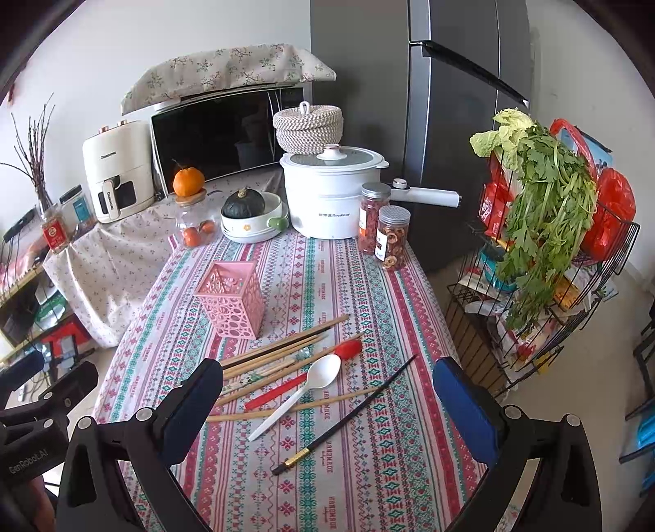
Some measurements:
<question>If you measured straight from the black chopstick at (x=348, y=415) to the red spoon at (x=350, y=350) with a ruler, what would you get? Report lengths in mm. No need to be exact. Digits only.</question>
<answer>99</answer>
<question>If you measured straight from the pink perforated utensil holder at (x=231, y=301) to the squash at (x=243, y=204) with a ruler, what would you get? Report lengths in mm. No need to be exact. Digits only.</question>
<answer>296</answer>
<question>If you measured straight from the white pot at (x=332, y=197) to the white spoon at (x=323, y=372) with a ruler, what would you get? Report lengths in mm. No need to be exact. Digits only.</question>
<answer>331</answer>
